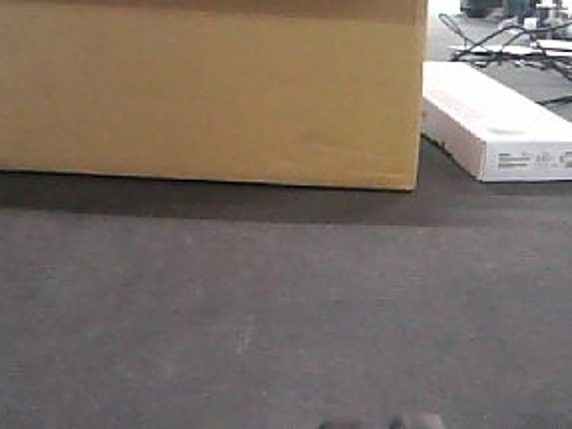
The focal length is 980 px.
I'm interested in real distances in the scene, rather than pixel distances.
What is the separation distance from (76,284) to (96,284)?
1.4 centimetres

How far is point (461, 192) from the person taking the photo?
1.00 meters

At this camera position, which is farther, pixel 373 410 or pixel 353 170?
pixel 353 170

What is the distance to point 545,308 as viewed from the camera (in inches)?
27.13

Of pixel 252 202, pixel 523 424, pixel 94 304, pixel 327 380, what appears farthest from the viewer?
pixel 252 202

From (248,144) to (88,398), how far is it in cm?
46.3

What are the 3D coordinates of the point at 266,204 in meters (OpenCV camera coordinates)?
(-0.018, -0.009, 0.932)

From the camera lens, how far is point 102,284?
0.72 metres

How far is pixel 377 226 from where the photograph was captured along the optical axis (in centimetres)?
87.2

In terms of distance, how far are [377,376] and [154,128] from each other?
0.47 metres

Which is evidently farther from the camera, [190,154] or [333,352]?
[190,154]

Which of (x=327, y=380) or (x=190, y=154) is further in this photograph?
(x=190, y=154)

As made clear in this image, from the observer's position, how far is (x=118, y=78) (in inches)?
37.91

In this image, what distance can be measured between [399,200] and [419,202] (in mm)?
20

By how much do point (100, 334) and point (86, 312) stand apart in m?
0.04

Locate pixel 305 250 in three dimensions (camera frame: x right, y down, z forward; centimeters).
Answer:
(1.7, 2.9, 80.5)

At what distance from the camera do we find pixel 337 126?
0.97 m

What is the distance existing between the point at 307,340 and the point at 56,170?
451 mm

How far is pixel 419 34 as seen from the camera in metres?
0.94

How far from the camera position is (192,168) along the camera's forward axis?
98.6cm

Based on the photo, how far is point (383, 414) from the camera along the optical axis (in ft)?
1.75

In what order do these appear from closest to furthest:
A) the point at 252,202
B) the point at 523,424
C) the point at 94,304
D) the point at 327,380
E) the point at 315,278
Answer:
the point at 523,424 → the point at 327,380 → the point at 94,304 → the point at 315,278 → the point at 252,202

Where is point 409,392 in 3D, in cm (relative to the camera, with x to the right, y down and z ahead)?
(7.1, 10.2, 56.3)
